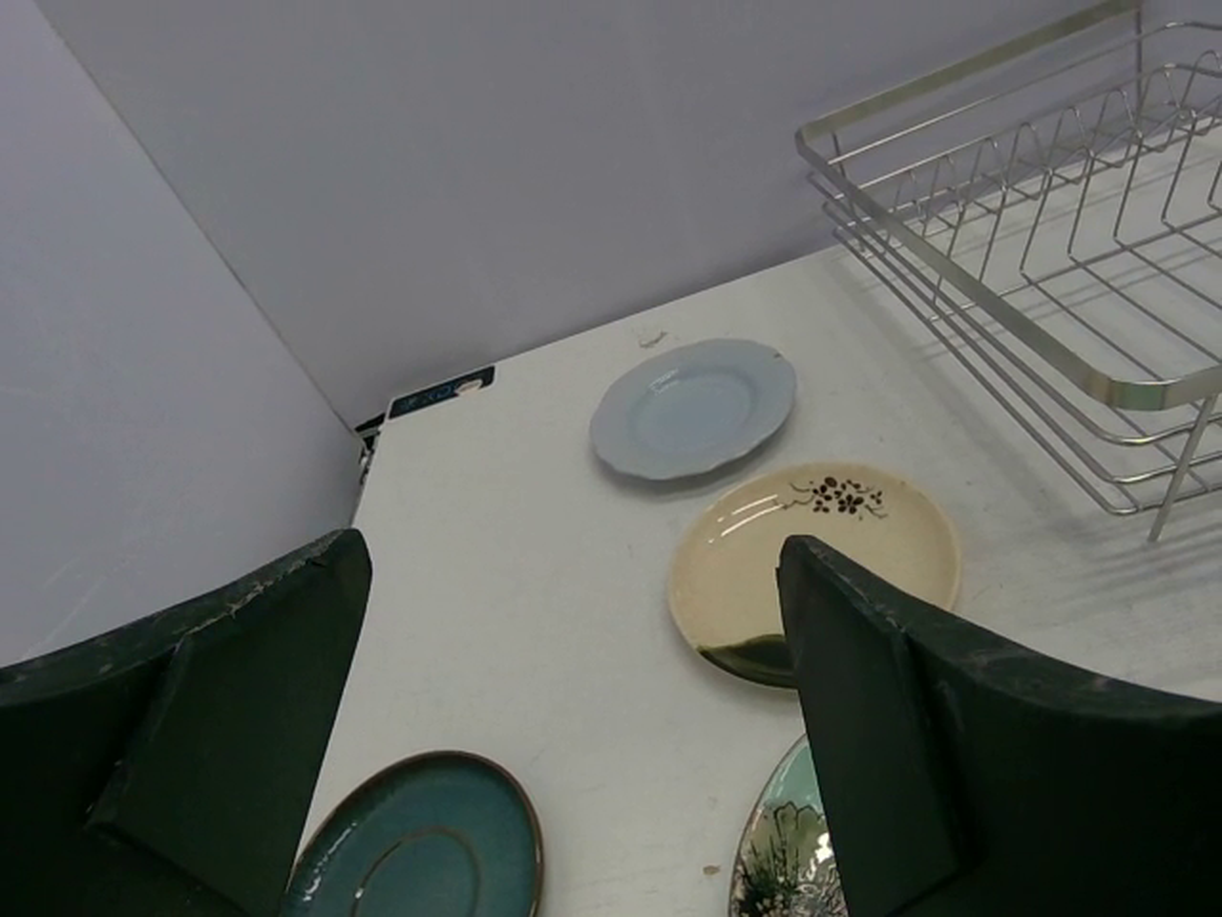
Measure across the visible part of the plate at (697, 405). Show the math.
Physical span ≈ 14.7 cm
Edge pixels: (596, 450), (790, 369)
Span in the image = sqrt((790 - 596)^2 + (450 - 369)^2) = 210 px
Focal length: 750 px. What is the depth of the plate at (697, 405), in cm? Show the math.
Depth = focal length * physical span / span in the image = 750 * 14.7 / 210 = 52.5 cm
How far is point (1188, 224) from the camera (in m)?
0.51
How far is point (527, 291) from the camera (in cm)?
68.1
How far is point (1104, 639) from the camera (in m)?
0.33
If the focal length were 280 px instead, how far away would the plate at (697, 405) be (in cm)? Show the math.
Depth = focal length * physical span / span in the image = 280 * 14.7 / 210 = 19.6 cm
